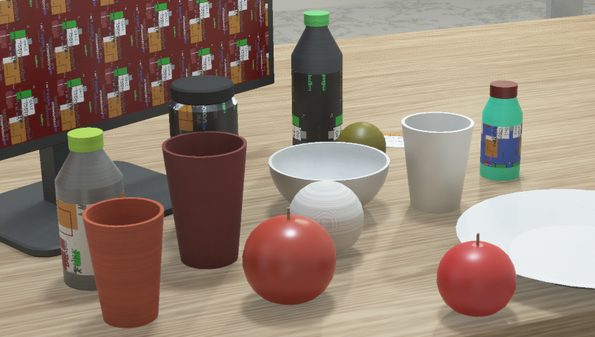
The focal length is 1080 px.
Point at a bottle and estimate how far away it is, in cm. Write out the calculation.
Position in the image: (316, 83)
Edges: (291, 78), (342, 78)
Size in the image = 342 - 291 = 51 px
Real size ≈ 6.1 cm
Distance from the camera = focal length × real size / size in the image = 1080 × 6.1 / 51 = 129.2 cm
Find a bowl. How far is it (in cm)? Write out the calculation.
Position in the image: (330, 168)
Edges: (269, 170), (386, 176)
Size in the image = √((386 - 269)² + (176 - 170)²) = 117 px
Real size ≈ 11.8 cm
Distance from the camera = focal length × real size / size in the image = 1080 × 11.8 / 117 = 108.9 cm
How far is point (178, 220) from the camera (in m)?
0.975
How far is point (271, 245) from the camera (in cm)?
87.7
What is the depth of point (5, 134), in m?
1.036
